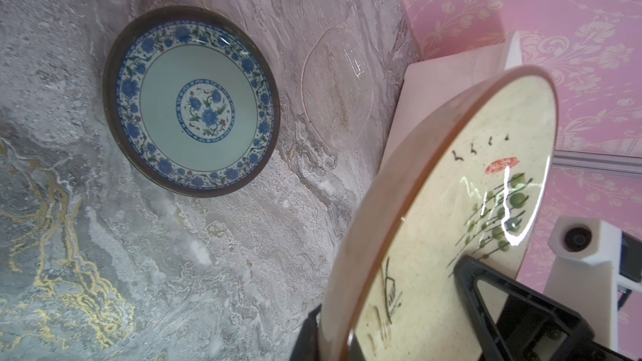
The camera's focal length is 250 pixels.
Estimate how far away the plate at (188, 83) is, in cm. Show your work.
Actual size ~ 14.8 cm
Opposite edges: (105, 106), (277, 96)
Size in the image = sqrt((277 - 105)**2 + (106 - 96)**2) = 172 px
Distance = focal length * actual size / size in the image = 250 * 14.8 / 172 = 21.5 cm
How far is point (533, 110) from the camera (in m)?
0.116
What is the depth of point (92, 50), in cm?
17.9
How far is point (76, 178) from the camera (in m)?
0.184
